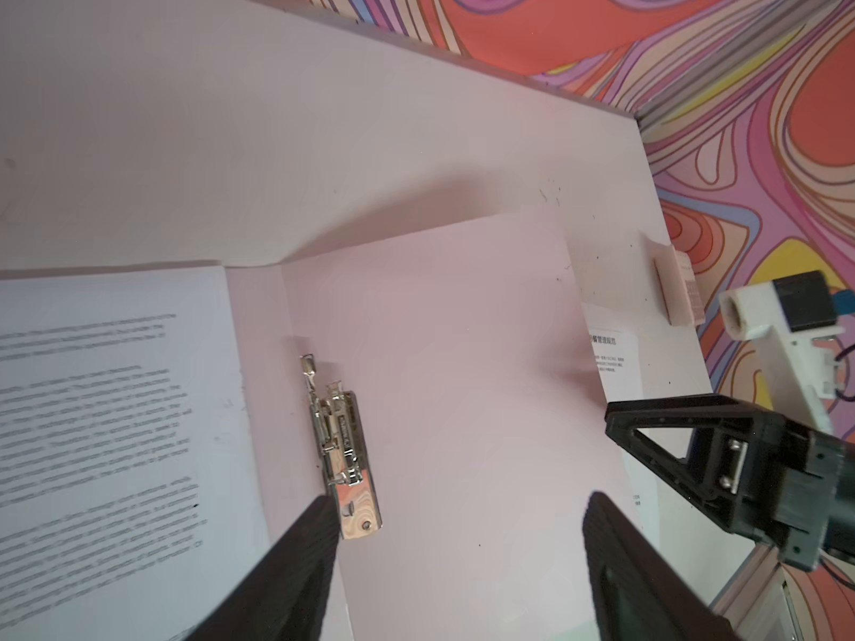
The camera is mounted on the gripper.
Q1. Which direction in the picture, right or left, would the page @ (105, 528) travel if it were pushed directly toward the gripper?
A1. right

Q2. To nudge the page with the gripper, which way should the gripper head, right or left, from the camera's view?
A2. left

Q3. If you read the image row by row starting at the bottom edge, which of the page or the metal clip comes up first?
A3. the page

